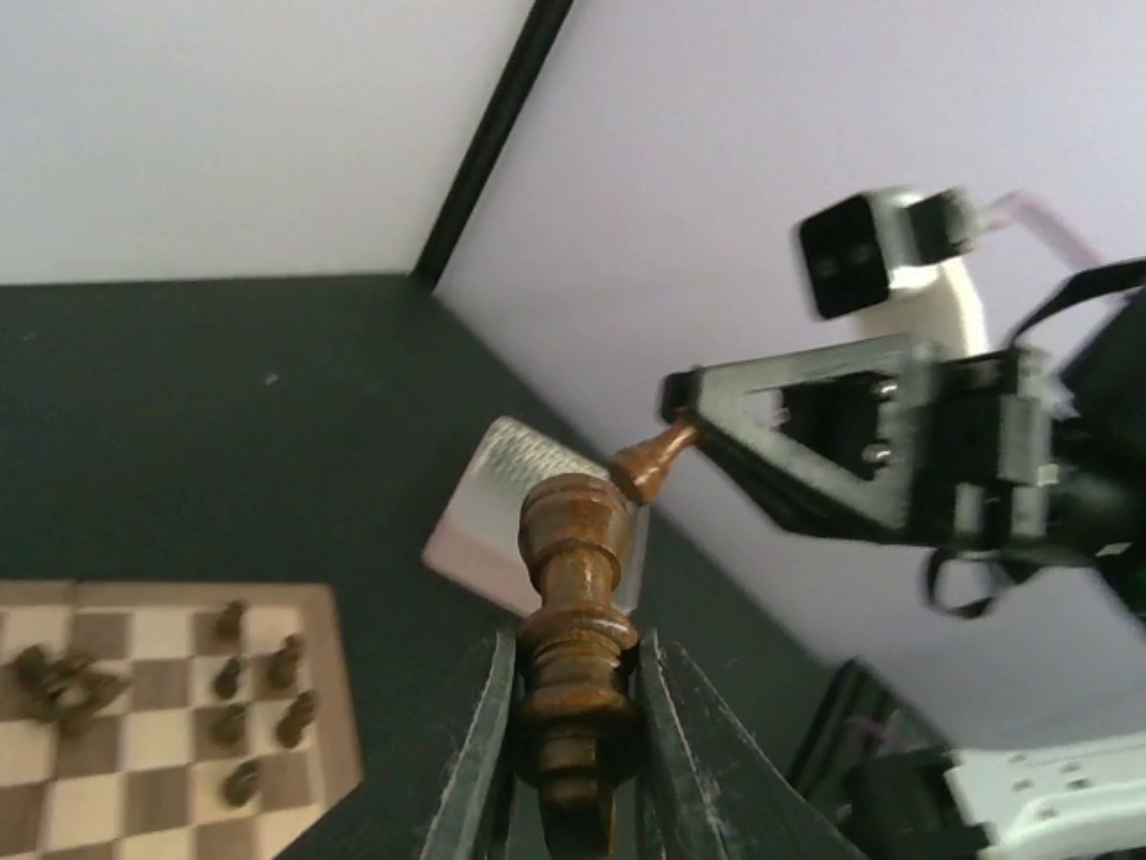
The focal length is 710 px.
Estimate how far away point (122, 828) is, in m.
0.319
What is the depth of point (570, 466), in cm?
70.2
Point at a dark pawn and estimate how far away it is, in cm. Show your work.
Pixel: (240, 787)
Edge pixels: (226, 801), (257, 769)
Apparent span = sqrt((257 - 226)^2 + (801 - 769)^2) = 45 px
Real span ≈ 2.2 cm
Distance from the camera = focal length * real span / apparent span = 710 * 2.2 / 45 = 34.7 cm
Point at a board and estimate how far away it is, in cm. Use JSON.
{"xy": [126, 789], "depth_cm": 33.1}
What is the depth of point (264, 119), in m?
0.656
